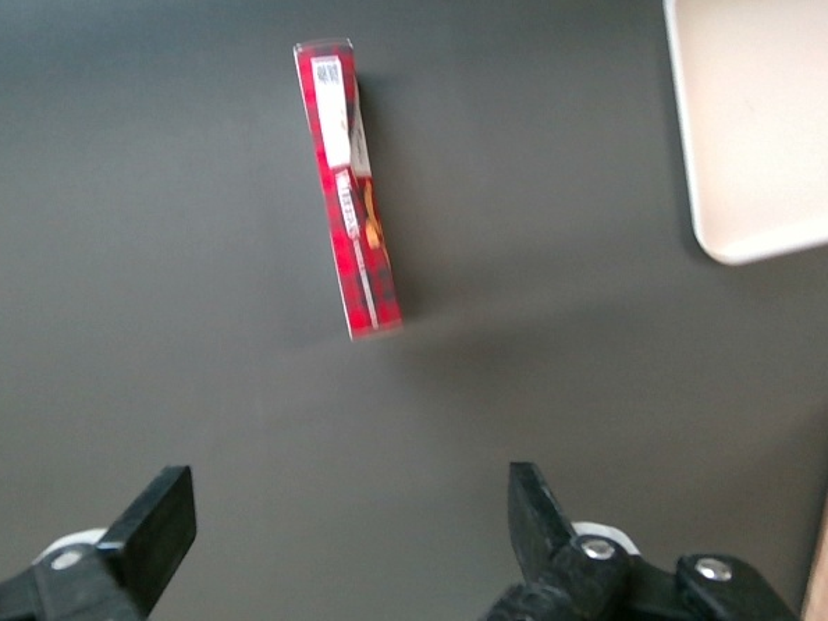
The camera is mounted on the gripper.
Query: Moving forward 16 centimetres along where it's aimed, does the hand stay short of the red cookie box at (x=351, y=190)?
Result: yes
Query: Would the jaws have to travel up or down in the wrist-cam image to be aimed directly at the red cookie box? Use a full sentence.
Result: The gripper, to aim squarely at the red cookie box, must move in the image up.
